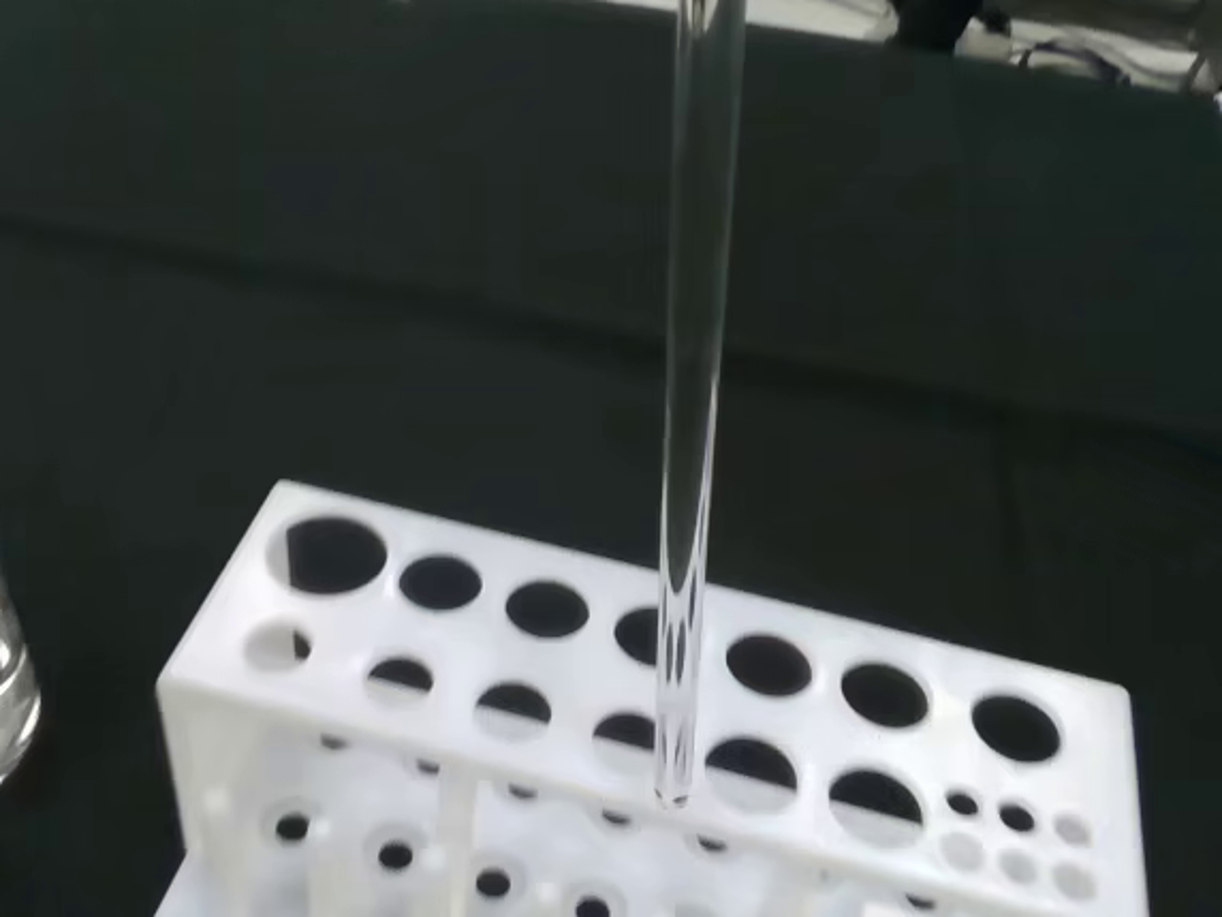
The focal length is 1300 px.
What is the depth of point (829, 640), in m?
0.329
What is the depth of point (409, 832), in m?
0.374
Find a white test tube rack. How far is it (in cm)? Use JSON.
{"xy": [498, 744], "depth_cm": 29.9}
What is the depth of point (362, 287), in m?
0.569
